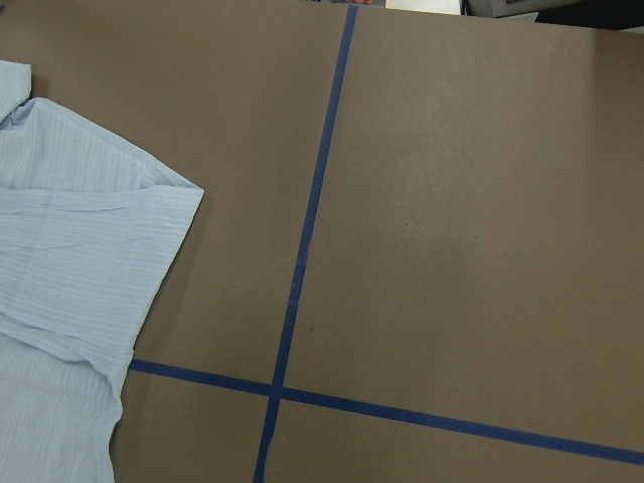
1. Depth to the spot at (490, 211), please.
Roughly 17.0 inches.
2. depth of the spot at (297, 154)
Roughly 18.1 inches.
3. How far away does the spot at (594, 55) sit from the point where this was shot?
Roughly 18.3 inches.
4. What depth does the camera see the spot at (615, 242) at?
Roughly 16.5 inches.
